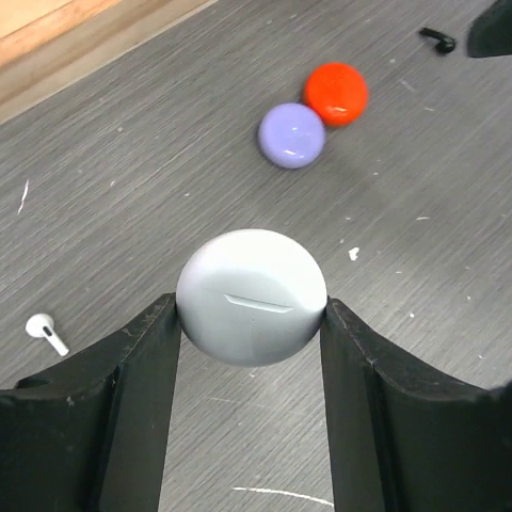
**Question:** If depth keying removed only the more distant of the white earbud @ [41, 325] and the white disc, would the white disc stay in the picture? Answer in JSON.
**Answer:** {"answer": "yes"}

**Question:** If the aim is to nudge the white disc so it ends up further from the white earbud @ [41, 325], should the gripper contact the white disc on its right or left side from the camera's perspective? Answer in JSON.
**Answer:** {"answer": "left"}

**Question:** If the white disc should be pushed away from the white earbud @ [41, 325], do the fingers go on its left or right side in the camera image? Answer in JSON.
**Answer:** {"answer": "left"}

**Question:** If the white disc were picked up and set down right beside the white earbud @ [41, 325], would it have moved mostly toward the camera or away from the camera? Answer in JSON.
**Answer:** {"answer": "away from the camera"}

